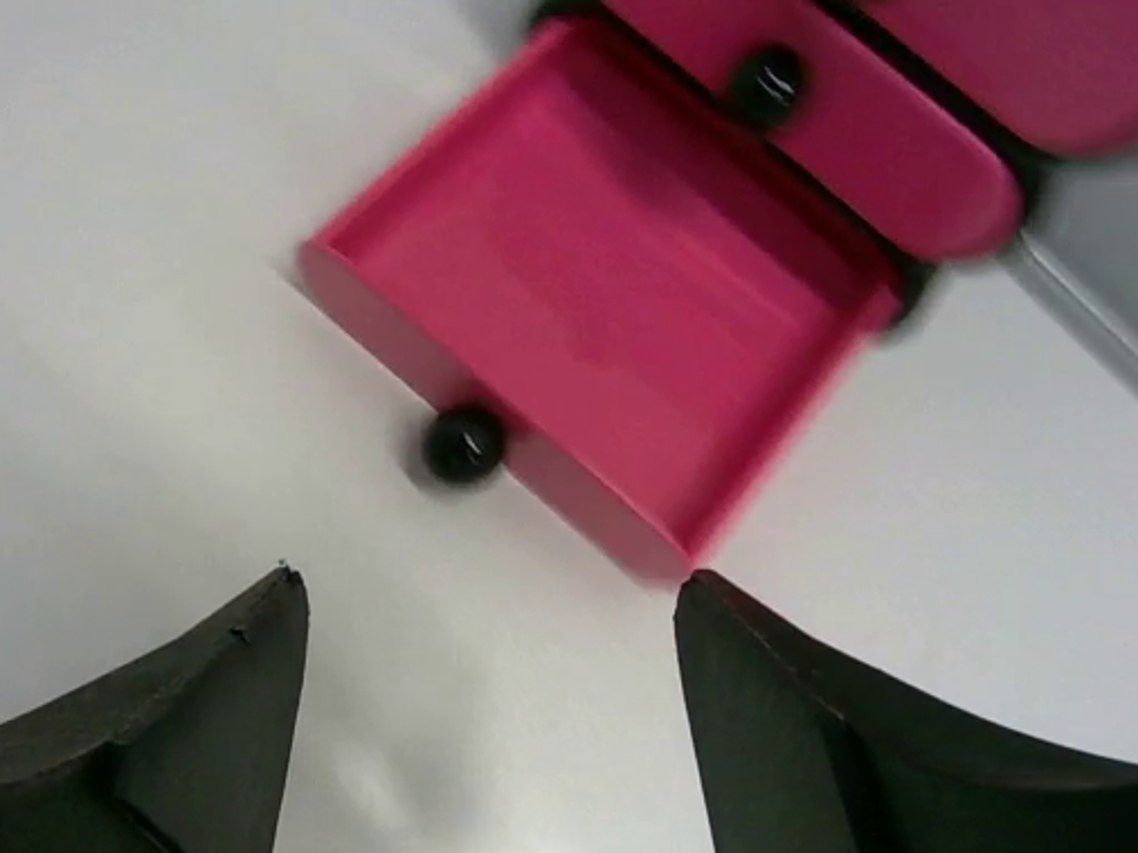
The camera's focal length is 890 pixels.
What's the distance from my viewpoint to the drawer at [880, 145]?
290 millimeters
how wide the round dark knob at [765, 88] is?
23 millimeters
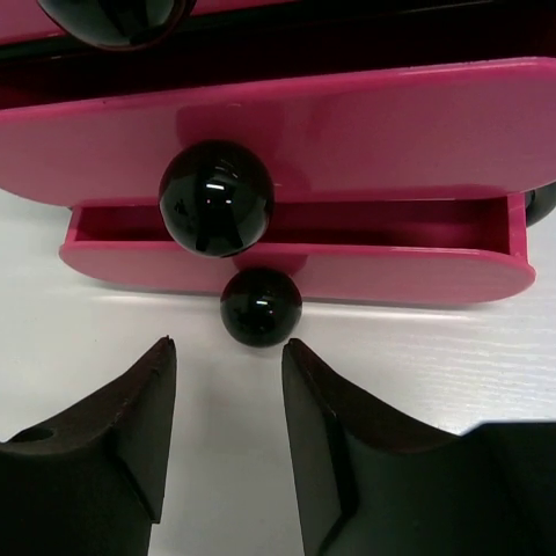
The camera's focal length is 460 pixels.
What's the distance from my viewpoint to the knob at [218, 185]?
109 millimeters
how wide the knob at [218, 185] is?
29 millimeters
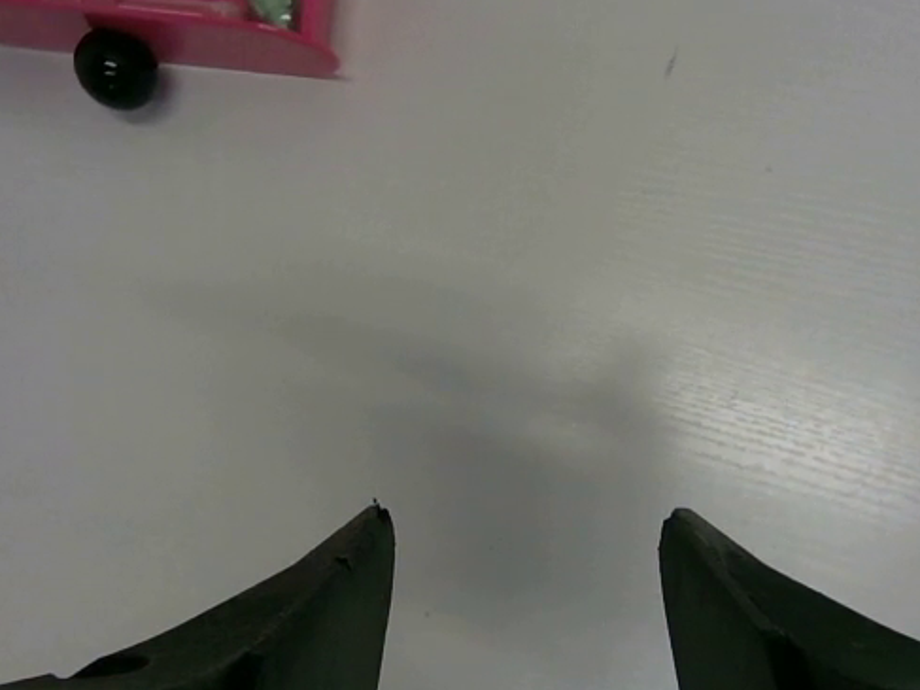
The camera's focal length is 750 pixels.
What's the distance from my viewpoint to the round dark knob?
285 millimeters
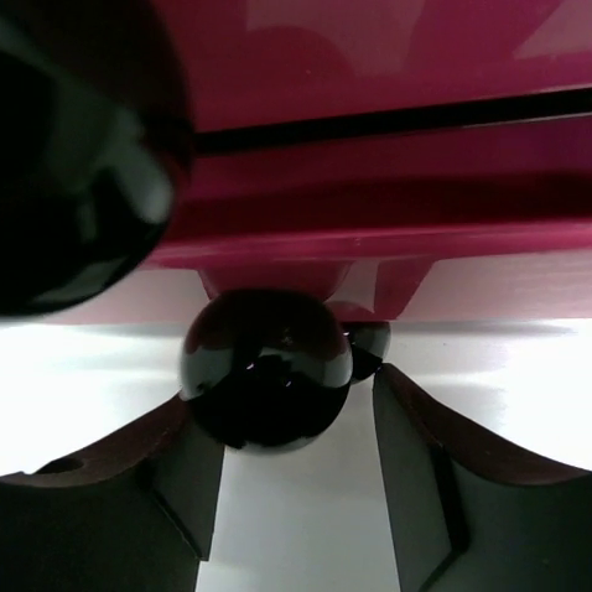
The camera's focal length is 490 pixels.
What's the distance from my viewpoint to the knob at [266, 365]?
76 millimeters
